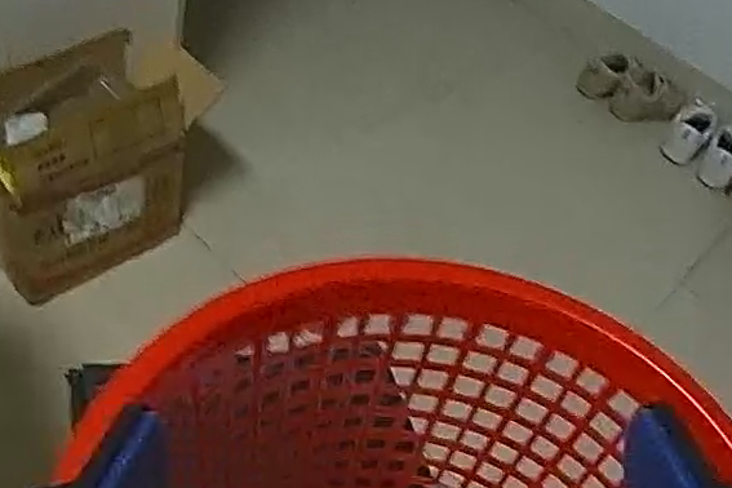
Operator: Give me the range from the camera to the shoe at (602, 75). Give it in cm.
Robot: about 166.2 centimeters
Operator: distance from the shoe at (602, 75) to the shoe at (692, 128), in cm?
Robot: about 22.7 centimeters
